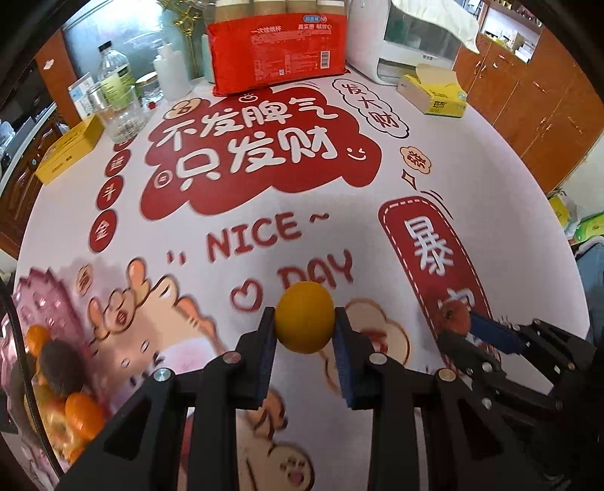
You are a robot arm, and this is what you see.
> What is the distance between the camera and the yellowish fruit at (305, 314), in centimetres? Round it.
It's 10cm away.
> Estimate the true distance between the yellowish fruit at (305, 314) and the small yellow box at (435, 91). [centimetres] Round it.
Best guess: 48cm.
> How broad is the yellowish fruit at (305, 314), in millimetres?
It measures about 28mm.
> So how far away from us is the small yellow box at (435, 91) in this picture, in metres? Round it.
I'd say 0.31m.
